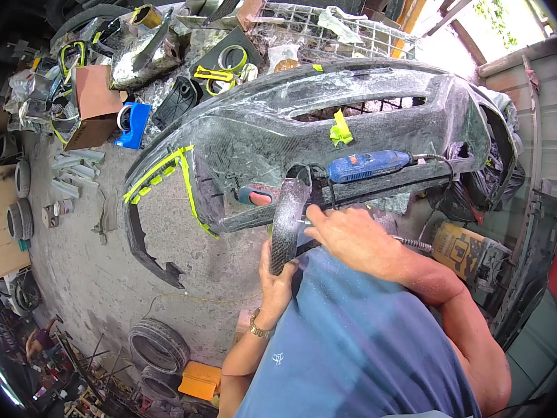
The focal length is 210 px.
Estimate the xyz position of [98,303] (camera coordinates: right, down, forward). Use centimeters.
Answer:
(-239.4, 126.1, 186.7)

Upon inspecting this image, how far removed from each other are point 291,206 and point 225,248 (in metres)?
1.23

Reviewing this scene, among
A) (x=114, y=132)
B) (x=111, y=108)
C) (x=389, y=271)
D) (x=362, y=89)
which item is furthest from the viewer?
(x=114, y=132)

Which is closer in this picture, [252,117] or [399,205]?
[252,117]

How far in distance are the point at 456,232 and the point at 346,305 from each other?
1397mm

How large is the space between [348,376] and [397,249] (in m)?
0.17

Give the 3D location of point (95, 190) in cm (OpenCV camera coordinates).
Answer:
(-180.3, -18.0, 151.8)

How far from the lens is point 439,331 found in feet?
0.55

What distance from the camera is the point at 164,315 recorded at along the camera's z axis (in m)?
1.69

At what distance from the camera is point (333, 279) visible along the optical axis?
1.069 feet

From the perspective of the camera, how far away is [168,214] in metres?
1.47

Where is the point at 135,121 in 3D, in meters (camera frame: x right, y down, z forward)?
(-0.468, -0.285, 0.542)

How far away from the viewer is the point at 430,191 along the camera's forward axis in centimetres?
130.4

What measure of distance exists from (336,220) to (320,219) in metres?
0.02

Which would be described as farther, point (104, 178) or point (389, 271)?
point (104, 178)

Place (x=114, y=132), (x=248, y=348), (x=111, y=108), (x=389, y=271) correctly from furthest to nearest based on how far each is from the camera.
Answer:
(x=114, y=132), (x=111, y=108), (x=248, y=348), (x=389, y=271)

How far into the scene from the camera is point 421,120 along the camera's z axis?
1.220ft

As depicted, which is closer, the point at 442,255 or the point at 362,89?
the point at 362,89

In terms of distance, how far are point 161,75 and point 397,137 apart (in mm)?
752

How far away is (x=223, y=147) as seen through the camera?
1.475ft

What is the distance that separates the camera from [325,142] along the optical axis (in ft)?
1.31

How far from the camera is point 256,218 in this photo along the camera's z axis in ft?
1.68

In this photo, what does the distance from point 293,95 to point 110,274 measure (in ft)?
8.05
